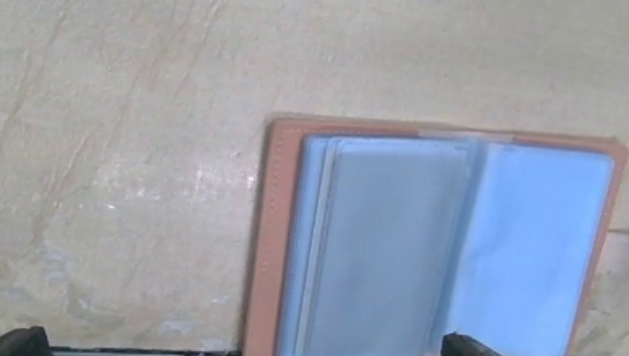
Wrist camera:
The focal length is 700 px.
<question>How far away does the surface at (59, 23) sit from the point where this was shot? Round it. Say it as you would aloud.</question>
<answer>Twenty-two centimetres</answer>
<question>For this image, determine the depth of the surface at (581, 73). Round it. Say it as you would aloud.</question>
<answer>Twenty-nine centimetres</answer>
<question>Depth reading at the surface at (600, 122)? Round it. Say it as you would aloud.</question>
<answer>Thirty centimetres</answer>
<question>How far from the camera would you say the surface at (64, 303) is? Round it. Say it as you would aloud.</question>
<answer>Twenty-five centimetres</answer>
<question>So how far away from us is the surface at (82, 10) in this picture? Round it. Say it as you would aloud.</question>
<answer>Twenty-two centimetres</answer>
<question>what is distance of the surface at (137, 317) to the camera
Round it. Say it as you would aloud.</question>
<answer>Twenty-six centimetres</answer>
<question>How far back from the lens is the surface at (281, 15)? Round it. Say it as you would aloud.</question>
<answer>Twenty-four centimetres</answer>
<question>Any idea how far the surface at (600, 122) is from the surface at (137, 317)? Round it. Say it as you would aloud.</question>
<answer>Twenty-one centimetres</answer>
